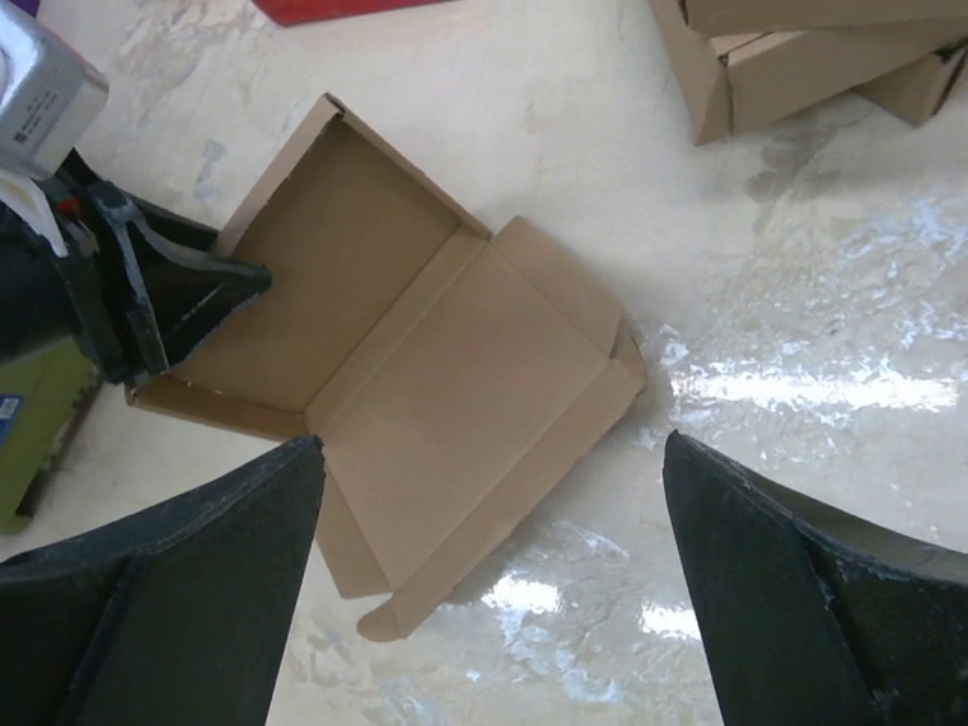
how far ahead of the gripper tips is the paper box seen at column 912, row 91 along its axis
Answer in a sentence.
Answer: Projected onto the approach axis, the distance from the fingertips to the paper box seen at column 912, row 91 comes to 0.208 meters.
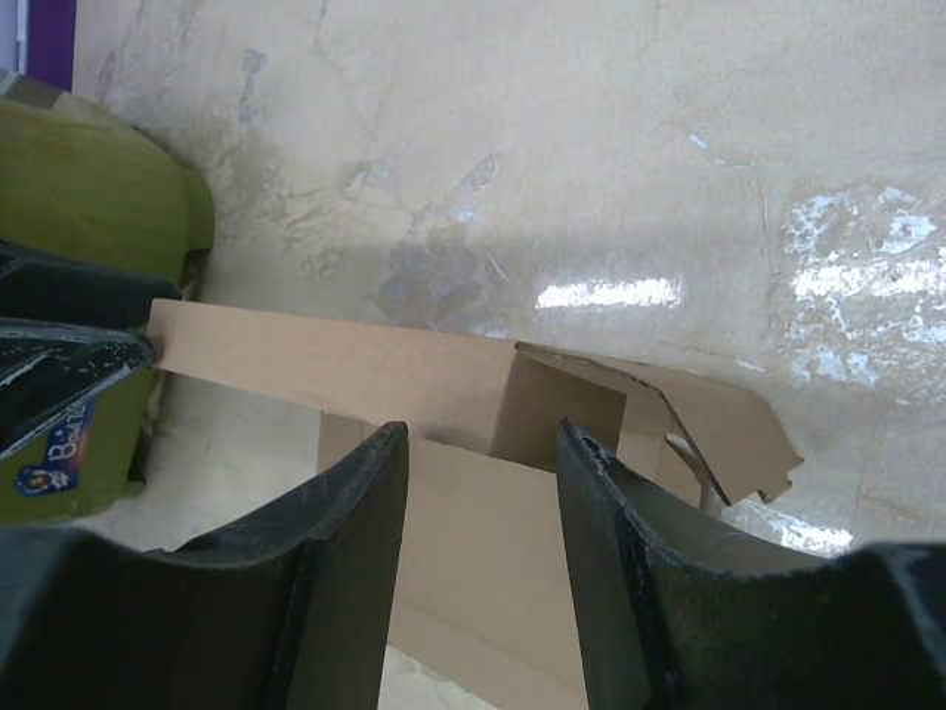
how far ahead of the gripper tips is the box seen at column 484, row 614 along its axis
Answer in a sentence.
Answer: Projected onto the approach axis, the distance from the fingertips to the box seen at column 484, row 614 comes to 0.016 meters.
